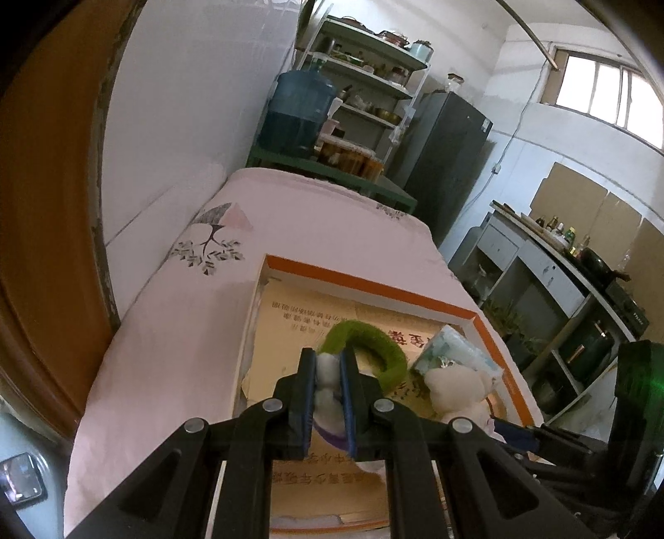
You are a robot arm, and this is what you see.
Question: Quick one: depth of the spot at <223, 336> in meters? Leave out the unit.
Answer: 0.192

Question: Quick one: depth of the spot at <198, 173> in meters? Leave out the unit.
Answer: 0.309

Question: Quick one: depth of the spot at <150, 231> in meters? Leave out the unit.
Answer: 0.201

